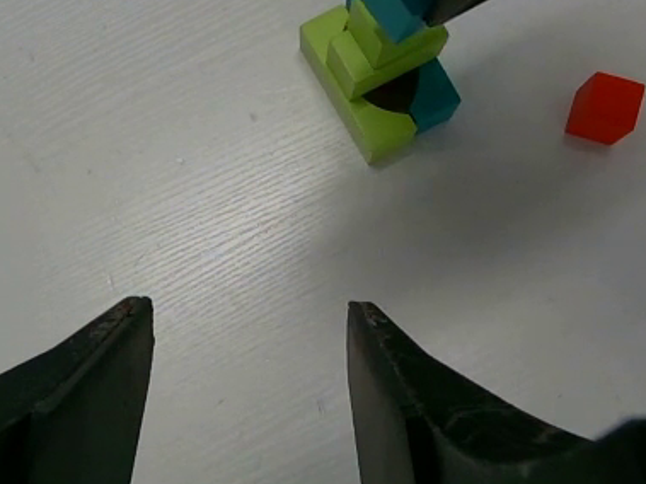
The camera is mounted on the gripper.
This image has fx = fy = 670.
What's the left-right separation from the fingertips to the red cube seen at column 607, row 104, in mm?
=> It comes to 166 millimetres right.
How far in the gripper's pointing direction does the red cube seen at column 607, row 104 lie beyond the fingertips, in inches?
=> Approx. 6.8 inches.
